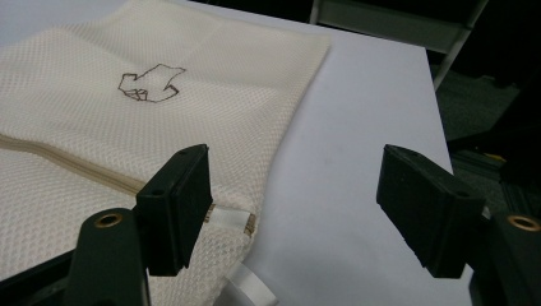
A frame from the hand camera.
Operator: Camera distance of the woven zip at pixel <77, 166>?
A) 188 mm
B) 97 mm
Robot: A)
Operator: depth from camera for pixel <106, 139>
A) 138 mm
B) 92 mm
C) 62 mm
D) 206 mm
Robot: D)
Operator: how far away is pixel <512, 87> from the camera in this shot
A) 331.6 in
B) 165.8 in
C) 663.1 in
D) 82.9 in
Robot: D)
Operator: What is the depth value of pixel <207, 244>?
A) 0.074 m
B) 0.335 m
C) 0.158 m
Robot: C)
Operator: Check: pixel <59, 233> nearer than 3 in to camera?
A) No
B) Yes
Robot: A)
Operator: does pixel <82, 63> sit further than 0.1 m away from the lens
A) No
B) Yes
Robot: B)
